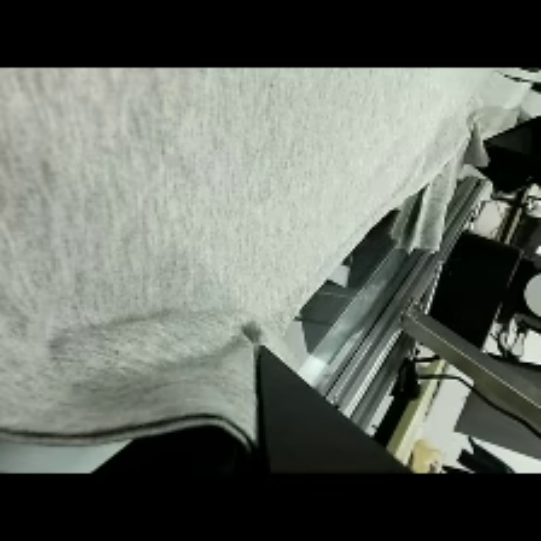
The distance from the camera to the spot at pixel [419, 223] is 48.8 cm.
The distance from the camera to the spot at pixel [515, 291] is 65.3 cm.
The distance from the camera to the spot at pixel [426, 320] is 53.8 cm.
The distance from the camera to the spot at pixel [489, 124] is 71.1 cm.
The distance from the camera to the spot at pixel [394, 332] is 53.5 cm.
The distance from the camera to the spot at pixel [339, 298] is 39.1 cm.
